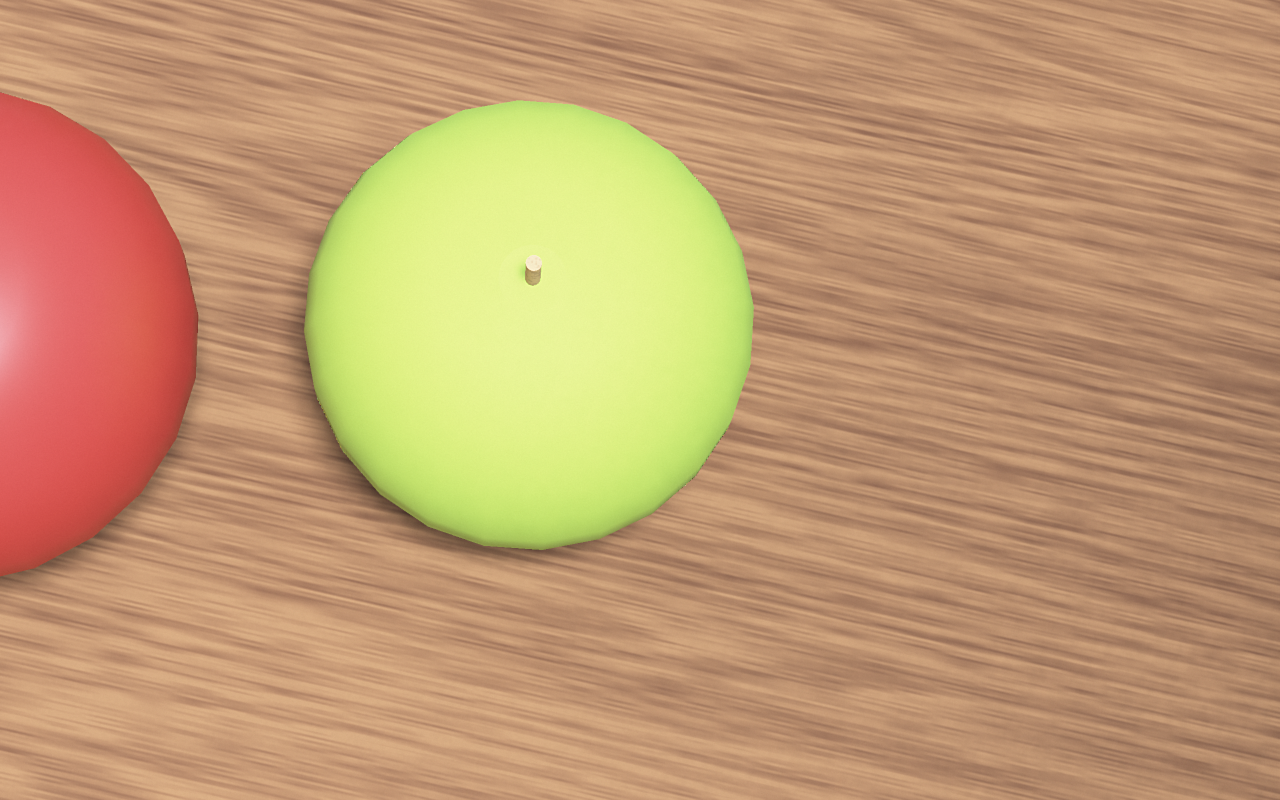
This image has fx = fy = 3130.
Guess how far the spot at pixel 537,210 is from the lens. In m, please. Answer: approx. 0.494 m
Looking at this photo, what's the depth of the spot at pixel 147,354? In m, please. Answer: approx. 0.497 m
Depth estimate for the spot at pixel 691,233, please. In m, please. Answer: approx. 0.503 m
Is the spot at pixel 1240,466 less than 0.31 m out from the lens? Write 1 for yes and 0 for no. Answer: 0
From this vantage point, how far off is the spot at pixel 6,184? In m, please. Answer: approx. 0.487 m
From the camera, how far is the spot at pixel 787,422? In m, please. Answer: approx. 0.558 m
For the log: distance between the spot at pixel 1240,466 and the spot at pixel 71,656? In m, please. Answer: approx. 0.210 m
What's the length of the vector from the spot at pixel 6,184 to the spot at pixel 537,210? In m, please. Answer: approx. 0.083 m
